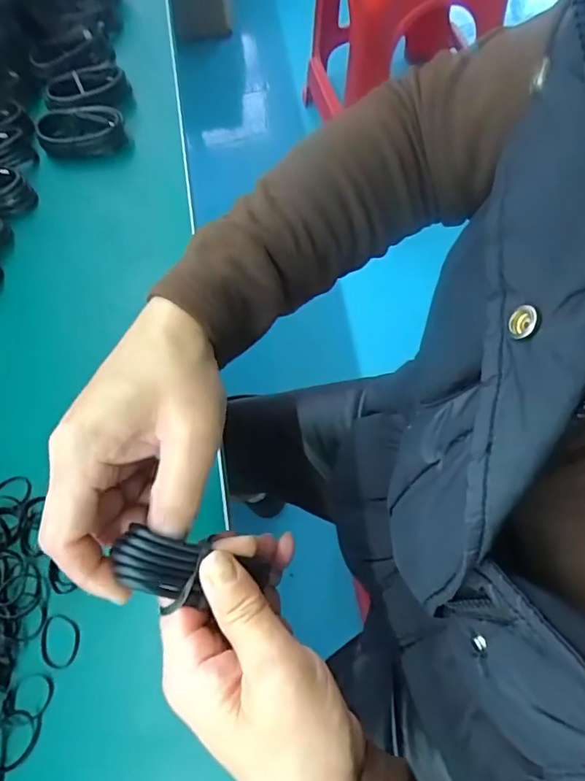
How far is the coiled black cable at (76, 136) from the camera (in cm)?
44.9
